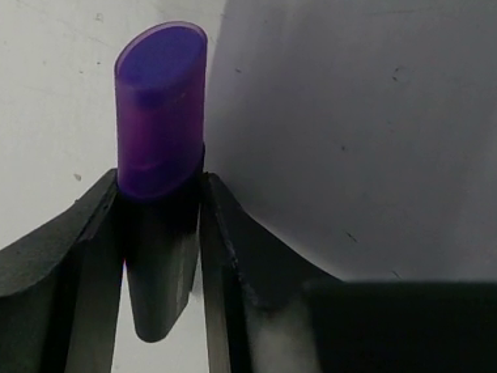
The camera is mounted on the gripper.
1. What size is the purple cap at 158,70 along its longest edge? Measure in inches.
1.6 inches
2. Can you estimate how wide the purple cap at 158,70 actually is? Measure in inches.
0.7 inches
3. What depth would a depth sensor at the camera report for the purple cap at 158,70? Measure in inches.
4.0 inches
